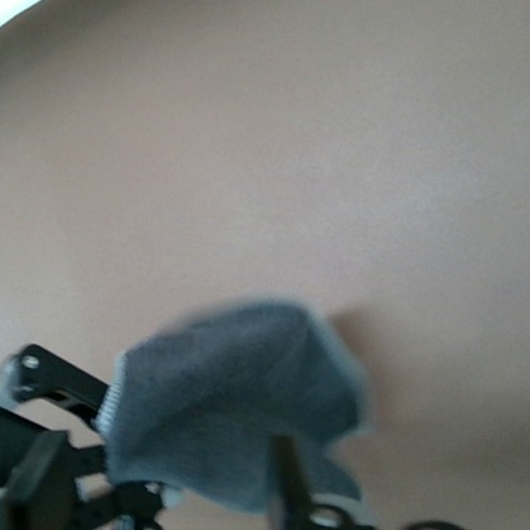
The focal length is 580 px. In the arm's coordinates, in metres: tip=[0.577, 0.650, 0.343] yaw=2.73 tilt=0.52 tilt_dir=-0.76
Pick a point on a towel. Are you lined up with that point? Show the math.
Towel: at (200, 398)
Where the gripper would land: (235, 428)
Gap right in the image ≈ -0.010 m
Gap up in the image ≈ 0.011 m
Image right, in the arm's axes = (cos(yaw), sin(yaw)) = (cos(2.73), sin(2.73)) = (-0.916, 0.400)
Image up, in the arm's axes = (-sin(yaw), cos(yaw)) = (-0.400, -0.916)
Move = gap right · image right + gap up · image up = -0.010 · (-0.916, 0.400) + 0.011 · (-0.400, -0.916) = (0.005, -0.014) m
Goal = tip + move = (0.577, 0.650) + (0.005, -0.014) = (0.582, 0.636) m
Length of the move = √(0.005² + (-0.014)²) = 0.015 m
Lined up (within 0.02 m)? 0.015 < 0.02, so yes
